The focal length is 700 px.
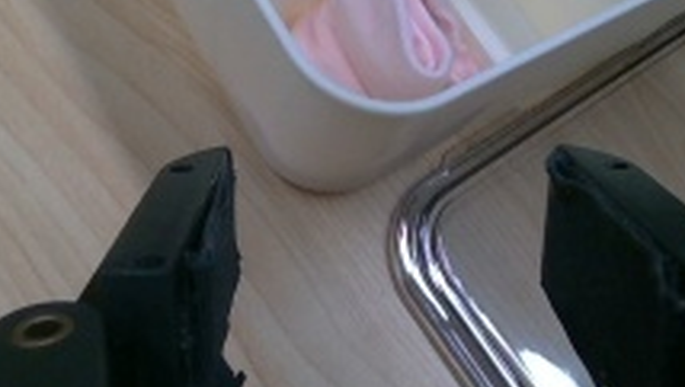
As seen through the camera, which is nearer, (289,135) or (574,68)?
(289,135)

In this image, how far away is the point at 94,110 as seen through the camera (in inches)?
8.60

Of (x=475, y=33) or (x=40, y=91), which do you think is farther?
(x=475, y=33)

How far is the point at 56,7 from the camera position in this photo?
0.743 ft

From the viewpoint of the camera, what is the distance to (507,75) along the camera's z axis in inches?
6.86

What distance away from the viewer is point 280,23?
5.98 inches

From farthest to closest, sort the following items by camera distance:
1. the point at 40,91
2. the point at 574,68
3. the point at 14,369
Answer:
1. the point at 574,68
2. the point at 40,91
3. the point at 14,369

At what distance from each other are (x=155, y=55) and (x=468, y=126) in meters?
0.110

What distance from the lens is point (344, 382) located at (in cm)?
21.0

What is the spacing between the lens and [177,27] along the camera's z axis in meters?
0.235

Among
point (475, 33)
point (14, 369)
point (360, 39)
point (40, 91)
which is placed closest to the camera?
point (14, 369)

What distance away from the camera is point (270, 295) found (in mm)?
213

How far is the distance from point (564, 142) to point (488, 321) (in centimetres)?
7.6

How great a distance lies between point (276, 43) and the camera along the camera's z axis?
156mm

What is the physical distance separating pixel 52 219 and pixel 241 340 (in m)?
0.066

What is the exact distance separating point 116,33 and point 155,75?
2.0cm

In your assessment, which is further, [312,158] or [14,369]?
[312,158]

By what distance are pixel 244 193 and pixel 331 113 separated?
0.220 feet

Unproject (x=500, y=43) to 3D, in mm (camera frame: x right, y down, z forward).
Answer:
(60, -57, 263)

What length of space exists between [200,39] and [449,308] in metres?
0.119

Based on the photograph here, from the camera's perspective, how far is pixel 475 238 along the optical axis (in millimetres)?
233

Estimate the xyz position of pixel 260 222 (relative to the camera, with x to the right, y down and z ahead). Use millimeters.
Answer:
(-26, 9, 220)

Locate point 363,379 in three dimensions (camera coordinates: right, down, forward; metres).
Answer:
(0.006, 0.055, 0.212)
